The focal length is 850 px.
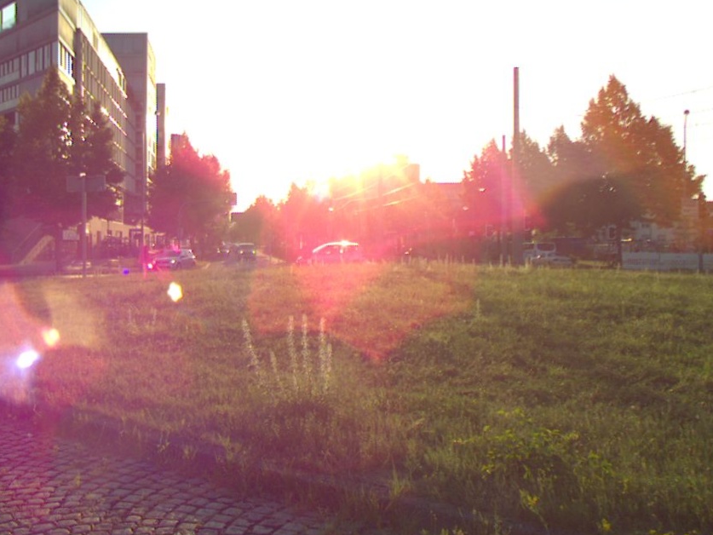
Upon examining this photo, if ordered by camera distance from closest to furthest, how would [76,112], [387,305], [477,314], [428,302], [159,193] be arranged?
[477,314]
[387,305]
[428,302]
[76,112]
[159,193]

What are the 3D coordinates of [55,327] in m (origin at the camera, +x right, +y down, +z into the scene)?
(-3.99, 0.79, 10.86)

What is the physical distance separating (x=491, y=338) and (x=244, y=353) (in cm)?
299

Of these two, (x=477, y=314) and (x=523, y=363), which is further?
(x=477, y=314)

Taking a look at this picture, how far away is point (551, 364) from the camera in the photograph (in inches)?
322

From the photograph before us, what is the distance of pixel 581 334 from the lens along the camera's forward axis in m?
10.6

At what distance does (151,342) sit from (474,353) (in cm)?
351

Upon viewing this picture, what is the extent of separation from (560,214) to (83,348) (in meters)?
78.9

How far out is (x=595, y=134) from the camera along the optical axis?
74.6m

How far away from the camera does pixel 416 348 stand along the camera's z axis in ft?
30.3

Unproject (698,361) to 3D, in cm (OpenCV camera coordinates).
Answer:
(303, 81, 854)

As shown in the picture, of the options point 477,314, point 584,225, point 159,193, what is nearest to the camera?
point 477,314

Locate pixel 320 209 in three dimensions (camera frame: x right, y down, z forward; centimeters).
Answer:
(-346, -531, 7996)

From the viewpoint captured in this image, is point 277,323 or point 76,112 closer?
point 277,323

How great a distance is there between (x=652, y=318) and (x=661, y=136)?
64420 millimetres

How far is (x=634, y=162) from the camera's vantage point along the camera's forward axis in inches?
2775

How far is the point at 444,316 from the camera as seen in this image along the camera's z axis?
40.6ft

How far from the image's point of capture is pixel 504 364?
27.4ft

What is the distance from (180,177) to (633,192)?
38.0m

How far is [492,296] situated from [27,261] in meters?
63.0

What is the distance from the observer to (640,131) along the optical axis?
236ft

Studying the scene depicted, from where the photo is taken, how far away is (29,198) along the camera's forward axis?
50220 millimetres

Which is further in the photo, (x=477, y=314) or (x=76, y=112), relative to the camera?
(x=76, y=112)
